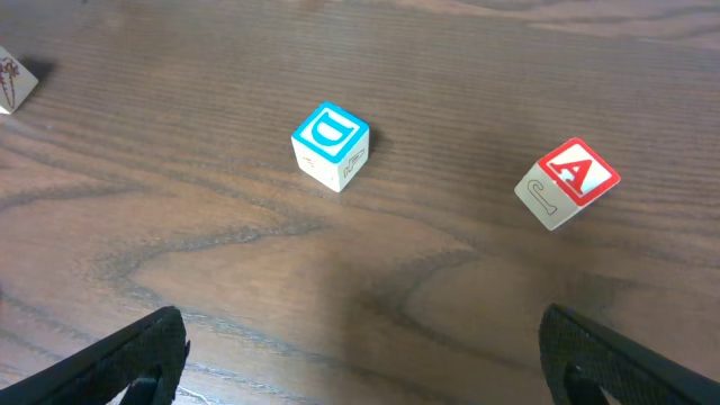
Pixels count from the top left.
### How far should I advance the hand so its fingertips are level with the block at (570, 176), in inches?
4 inches

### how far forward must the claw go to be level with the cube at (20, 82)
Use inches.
6 inches

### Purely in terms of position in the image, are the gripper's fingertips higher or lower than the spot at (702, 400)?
Higher

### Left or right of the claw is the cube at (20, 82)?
Left

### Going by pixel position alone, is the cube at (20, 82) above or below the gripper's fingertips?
Above

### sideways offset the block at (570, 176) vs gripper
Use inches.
4 inches to the right

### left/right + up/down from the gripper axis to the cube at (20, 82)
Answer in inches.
8 inches to the left; 2 inches up

